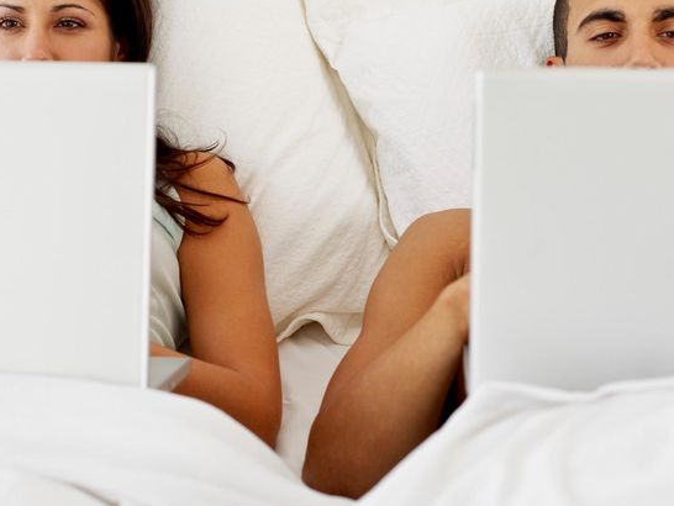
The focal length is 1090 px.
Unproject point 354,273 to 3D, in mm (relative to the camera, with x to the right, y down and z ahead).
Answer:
(25, 28, 1524)

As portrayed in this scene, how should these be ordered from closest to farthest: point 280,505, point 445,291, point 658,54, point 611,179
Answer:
point 611,179 → point 280,505 → point 445,291 → point 658,54

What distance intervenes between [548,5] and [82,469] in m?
1.03

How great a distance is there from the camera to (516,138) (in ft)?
2.31

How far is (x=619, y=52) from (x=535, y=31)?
20cm

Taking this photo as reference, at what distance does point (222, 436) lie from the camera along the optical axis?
851 mm

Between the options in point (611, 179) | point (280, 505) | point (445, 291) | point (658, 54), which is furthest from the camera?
point (658, 54)

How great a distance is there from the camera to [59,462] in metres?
0.82

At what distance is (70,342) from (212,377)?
15.0 inches

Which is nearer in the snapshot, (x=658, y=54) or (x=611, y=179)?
(x=611, y=179)

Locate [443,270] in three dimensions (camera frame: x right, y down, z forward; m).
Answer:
(0.12, 0.02, 1.28)

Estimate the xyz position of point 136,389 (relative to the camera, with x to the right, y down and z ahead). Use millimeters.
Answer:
(-144, 97, 796)

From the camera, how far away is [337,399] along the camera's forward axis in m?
1.13

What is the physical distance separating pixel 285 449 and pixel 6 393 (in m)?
0.48

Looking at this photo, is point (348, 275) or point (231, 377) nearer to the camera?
point (231, 377)

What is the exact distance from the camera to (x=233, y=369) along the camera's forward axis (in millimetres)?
1237

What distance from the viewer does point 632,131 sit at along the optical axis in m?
0.70

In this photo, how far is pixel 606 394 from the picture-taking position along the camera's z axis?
760mm

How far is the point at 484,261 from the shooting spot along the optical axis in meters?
0.72

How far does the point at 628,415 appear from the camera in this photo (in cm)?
74

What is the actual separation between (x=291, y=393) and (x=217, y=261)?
187mm

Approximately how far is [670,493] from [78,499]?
410mm
